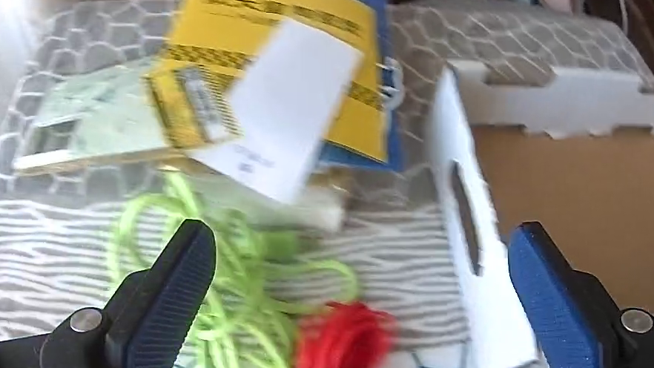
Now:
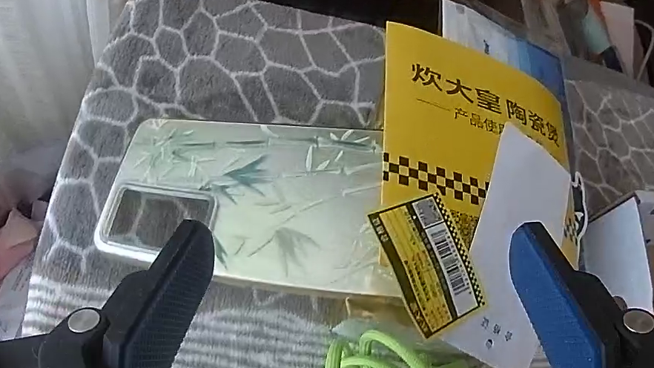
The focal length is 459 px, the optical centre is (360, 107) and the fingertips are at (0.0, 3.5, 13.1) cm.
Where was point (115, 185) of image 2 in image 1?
[31, 127]
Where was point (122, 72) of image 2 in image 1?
[43, 63]
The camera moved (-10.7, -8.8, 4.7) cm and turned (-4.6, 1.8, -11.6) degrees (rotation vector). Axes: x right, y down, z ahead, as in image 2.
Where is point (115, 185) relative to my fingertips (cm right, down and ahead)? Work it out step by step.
Match in image 1: (31, 127)
Lens distortion: too large to triangulate
Depth by eye ≈ 19.3 cm
Right of the camera ≈ -11.6 cm
Down from the camera ≈ 3.7 cm
Offset = (right, down, depth) − fingertips = (-11.6, 3.7, 19.3) − (0.0, 3.5, 13.1) = (-11.6, 0.2, 6.2) cm
Between the fingers? no
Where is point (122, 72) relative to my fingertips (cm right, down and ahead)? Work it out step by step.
Match in image 1: (43, 63)
Lens distortion: too large to triangulate
Depth by eye ≈ 23.5 cm
Right of the camera ≈ -13.5 cm
Down from the camera ≈ -2.0 cm
Offset = (right, down, depth) − fingertips = (-13.5, -2.0, 23.5) − (0.0, 3.5, 13.1) = (-13.5, -5.5, 10.4) cm
Between the fingers? no
